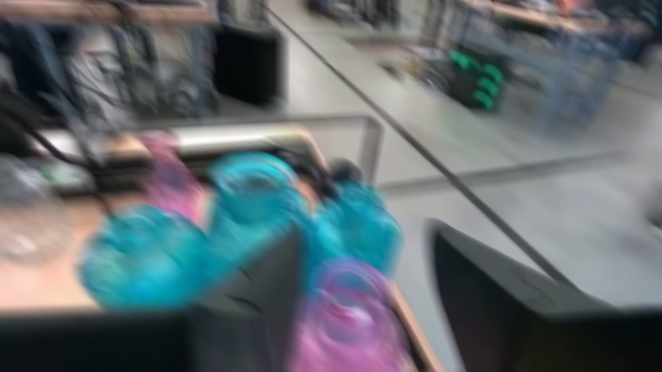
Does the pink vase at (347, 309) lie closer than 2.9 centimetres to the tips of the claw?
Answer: No.
